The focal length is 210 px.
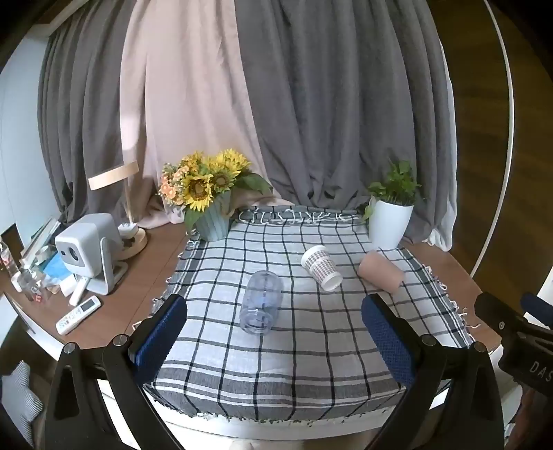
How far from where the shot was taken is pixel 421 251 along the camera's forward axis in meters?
0.589

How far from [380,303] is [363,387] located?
283 mm

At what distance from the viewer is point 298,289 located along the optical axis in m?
0.468

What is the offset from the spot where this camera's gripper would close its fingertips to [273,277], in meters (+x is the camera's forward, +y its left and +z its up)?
(0.374, 0.002, -0.068)

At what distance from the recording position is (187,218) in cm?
54.8

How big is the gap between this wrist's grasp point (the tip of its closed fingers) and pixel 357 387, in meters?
0.280

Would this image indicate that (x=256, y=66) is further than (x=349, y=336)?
Yes

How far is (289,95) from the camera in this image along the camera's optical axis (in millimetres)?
523

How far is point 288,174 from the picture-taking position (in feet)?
2.306

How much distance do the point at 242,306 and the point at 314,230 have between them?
1.247 ft

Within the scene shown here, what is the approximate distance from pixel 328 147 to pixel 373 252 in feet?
1.238

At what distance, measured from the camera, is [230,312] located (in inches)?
16.23

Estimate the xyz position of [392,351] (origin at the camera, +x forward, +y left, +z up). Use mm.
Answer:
(70, -50, -49)

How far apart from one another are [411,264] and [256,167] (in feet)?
1.895

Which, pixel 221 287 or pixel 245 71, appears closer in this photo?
pixel 221 287

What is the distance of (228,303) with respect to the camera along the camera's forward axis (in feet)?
1.421

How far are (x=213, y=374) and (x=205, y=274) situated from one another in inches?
10.46

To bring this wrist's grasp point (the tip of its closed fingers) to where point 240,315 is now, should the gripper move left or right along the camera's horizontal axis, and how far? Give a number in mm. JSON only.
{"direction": "left", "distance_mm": 68}

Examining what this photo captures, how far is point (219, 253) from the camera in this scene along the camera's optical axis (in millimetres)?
593

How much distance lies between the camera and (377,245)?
24.23 inches

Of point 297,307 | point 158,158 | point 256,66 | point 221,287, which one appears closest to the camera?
point 297,307

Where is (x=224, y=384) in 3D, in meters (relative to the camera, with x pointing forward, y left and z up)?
(0.273, 0.079, -0.239)

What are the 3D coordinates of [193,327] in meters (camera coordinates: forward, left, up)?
(0.372, 0.160, -0.183)

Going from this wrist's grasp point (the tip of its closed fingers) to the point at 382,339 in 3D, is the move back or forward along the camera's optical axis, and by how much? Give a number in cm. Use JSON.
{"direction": "back", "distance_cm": 5.0}

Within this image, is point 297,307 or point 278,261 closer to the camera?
point 297,307

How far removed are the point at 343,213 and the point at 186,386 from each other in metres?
0.705

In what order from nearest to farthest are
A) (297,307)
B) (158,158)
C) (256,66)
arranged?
(297,307) < (256,66) < (158,158)
